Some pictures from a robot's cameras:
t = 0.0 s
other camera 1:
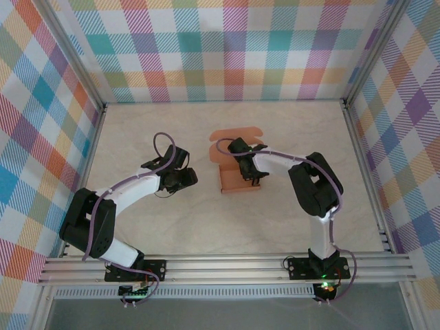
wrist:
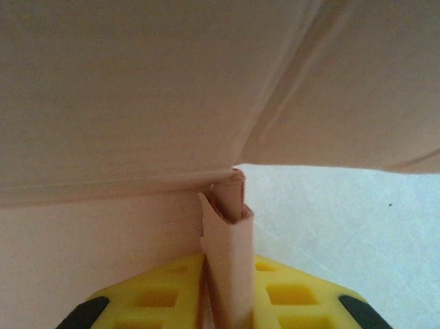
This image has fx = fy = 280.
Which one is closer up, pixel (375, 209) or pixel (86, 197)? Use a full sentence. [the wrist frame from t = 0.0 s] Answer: Depth-wise, of pixel (375, 209) and pixel (86, 197), the nearer is pixel (86, 197).
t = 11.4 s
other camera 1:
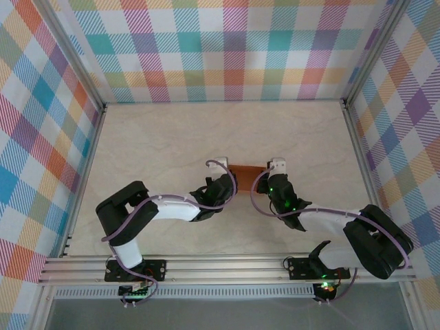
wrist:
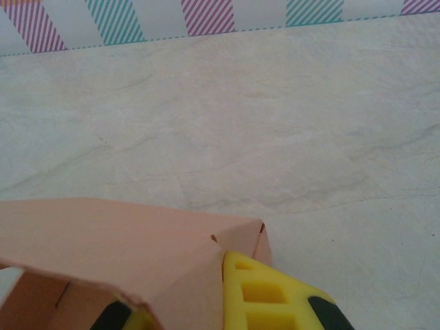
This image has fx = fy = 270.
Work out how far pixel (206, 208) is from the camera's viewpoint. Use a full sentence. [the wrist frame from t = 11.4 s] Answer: The picture puts pixel (206, 208) at a depth of 0.230 m.
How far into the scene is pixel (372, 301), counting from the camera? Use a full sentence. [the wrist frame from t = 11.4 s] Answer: The z-distance from the camera to pixel (372, 301) is 0.166 m.
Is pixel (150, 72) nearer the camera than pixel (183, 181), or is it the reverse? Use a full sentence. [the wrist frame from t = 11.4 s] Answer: Between pixel (150, 72) and pixel (183, 181), the one closer to the camera is pixel (183, 181).
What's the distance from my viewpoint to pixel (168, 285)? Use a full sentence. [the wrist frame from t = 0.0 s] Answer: The camera's distance to pixel (168, 285) comes out to 0.071 m.
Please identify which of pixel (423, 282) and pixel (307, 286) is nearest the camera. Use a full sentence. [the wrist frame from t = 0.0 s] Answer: Of pixel (423, 282) and pixel (307, 286), the camera is closer to pixel (307, 286).
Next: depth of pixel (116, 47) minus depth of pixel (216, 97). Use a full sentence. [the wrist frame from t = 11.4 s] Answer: The difference in camera distance, pixel (116, 47) minus pixel (216, 97), is 0.153 m.
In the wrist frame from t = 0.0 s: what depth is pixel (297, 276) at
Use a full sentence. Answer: Pixel (297, 276) appears at a camera distance of 0.073 m.
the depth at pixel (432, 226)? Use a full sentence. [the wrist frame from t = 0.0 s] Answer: Pixel (432, 226) is at a depth of 0.125 m.
